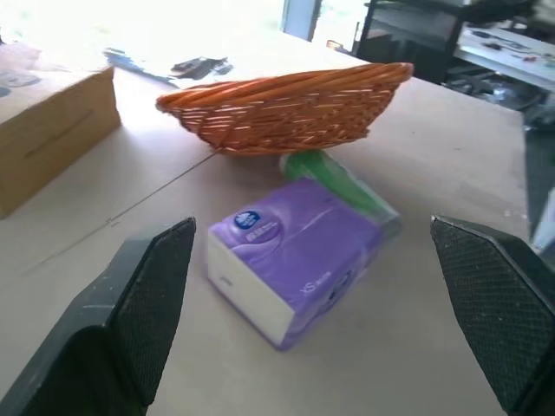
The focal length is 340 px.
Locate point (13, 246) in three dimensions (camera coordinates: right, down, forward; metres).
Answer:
(-0.223, 0.032, 0.285)

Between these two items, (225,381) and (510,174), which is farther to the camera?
(510,174)

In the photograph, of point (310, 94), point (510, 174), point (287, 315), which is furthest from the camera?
point (510, 174)

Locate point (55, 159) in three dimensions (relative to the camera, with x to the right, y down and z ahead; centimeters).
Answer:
(-22.9, -5.1, 34.9)

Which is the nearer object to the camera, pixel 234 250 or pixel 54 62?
pixel 234 250

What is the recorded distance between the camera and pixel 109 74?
386 millimetres

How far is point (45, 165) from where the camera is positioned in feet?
1.11

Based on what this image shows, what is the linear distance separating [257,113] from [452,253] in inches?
8.83

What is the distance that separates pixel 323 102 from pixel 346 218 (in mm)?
107

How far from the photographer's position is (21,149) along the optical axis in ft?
1.00

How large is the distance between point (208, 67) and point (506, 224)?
0.50 m

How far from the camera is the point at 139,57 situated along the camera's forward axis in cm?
56.9

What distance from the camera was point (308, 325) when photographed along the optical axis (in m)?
0.23

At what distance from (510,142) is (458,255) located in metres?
0.59

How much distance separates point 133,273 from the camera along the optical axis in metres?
0.07

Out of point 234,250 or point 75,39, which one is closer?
point 234,250

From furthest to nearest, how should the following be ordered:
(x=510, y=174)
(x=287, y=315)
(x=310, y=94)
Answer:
(x=510, y=174), (x=310, y=94), (x=287, y=315)

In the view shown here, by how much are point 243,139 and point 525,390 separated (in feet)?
0.92

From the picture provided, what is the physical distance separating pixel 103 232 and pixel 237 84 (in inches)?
7.04

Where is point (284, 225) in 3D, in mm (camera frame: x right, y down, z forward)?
(4, 11, 237)

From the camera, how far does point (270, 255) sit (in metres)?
0.22

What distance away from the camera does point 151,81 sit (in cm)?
54.3

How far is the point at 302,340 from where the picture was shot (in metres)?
0.26
